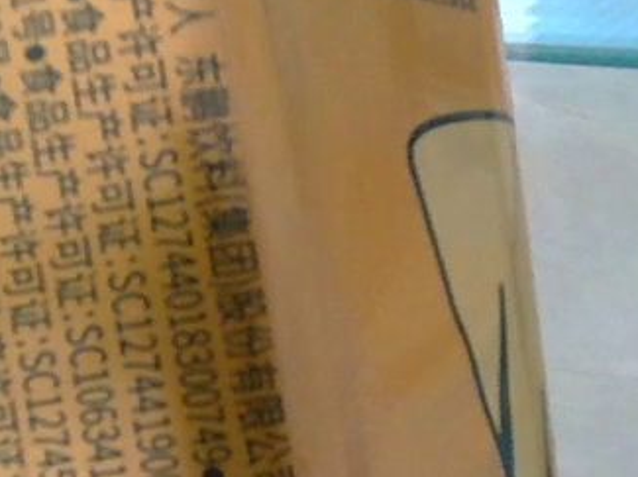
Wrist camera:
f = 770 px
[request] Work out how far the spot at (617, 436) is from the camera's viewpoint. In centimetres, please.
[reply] 33.8
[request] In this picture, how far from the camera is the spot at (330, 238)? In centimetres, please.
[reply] 5.8
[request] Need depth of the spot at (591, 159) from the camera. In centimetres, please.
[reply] 42.8
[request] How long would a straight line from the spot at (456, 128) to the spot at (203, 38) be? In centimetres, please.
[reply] 2.5
